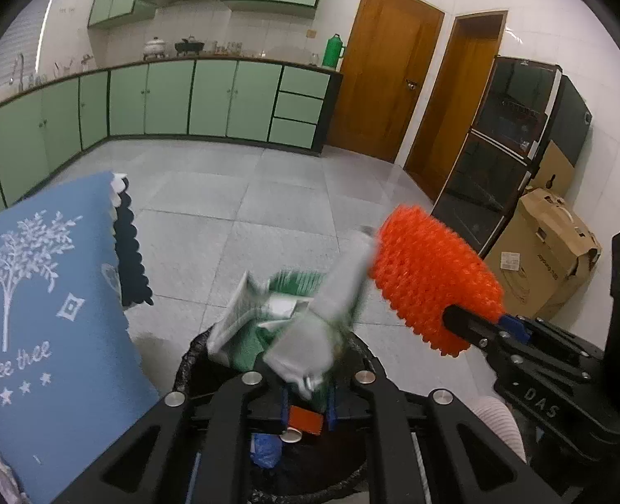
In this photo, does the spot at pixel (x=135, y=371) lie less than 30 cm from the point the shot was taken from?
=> Yep
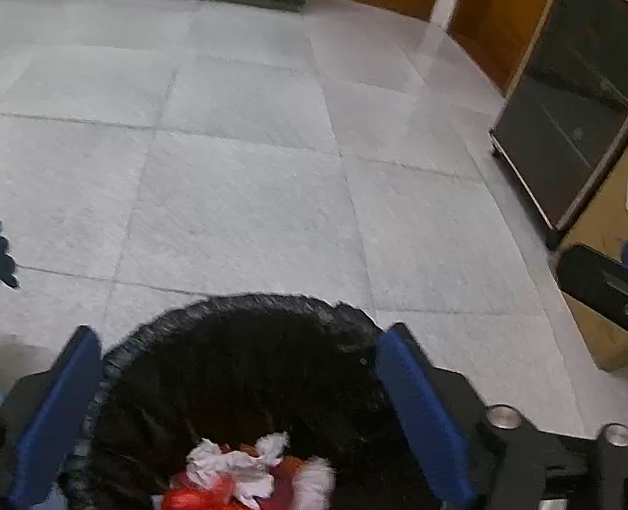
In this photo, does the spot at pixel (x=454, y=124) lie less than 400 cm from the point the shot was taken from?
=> Yep
